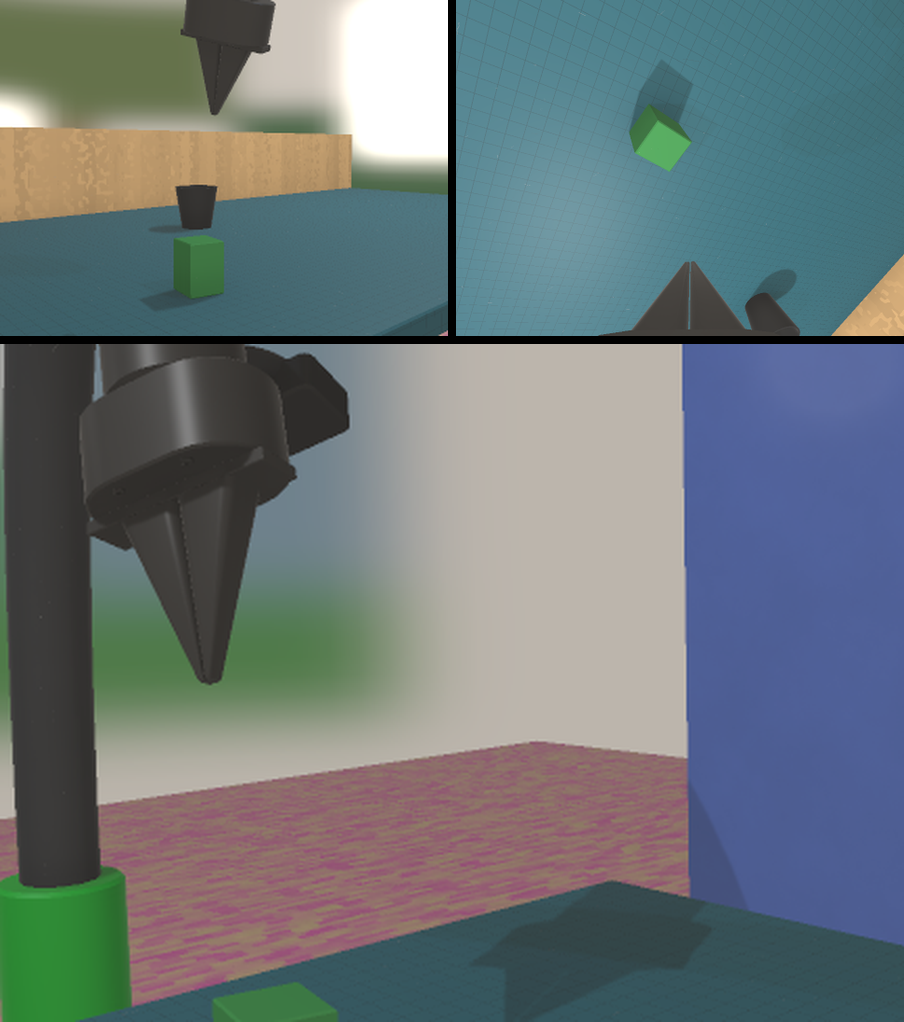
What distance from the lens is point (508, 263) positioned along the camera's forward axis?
1.169 ft

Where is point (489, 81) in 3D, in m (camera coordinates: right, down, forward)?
(-0.166, -0.076, 0.262)

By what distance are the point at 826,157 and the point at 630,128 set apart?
0.944 feet

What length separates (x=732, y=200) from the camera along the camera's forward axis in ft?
1.311

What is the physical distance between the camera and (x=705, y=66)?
11.87 inches

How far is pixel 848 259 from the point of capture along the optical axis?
1.819 feet

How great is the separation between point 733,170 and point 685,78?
0.455 feet

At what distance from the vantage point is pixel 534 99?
0.912 ft

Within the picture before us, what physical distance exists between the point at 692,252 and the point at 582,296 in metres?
0.166

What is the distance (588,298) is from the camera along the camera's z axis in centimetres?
41.8

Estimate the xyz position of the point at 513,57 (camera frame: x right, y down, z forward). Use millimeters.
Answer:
(-144, -96, 258)

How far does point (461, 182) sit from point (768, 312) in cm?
47.8

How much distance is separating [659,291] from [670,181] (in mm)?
200

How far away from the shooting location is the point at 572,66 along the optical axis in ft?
0.893

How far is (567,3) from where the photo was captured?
0.816 feet

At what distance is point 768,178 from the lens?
39.8 centimetres

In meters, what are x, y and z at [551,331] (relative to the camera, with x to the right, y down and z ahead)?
(-0.186, 0.239, 0.430)
